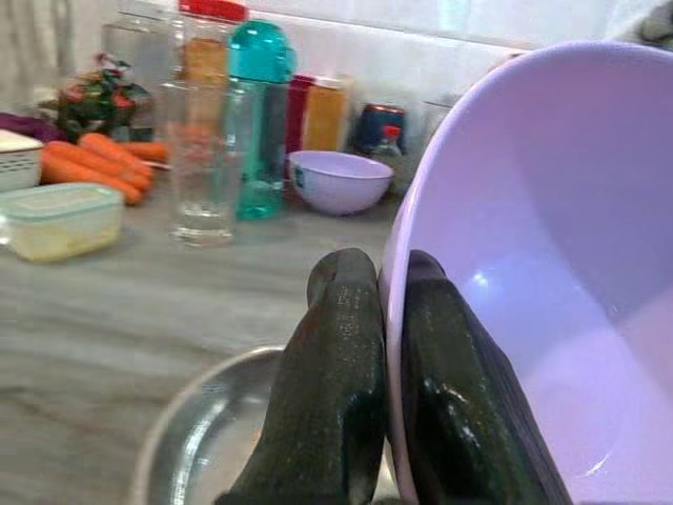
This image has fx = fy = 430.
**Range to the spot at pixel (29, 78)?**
It's 31.6 in away.

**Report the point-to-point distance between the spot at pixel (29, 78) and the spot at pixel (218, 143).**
Just about 26.0 in.

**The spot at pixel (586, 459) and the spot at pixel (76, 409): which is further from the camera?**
Looks like the spot at pixel (76, 409).

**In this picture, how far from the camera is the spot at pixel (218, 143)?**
Depth: 15.3 in.

